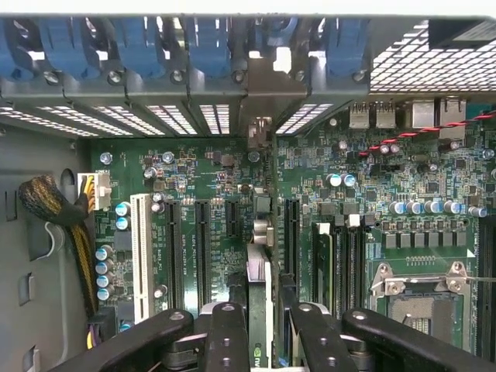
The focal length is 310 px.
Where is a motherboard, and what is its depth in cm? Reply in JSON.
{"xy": [374, 228], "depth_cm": 21.8}
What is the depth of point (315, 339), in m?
0.084
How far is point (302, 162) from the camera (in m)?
0.214
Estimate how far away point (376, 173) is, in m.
0.214
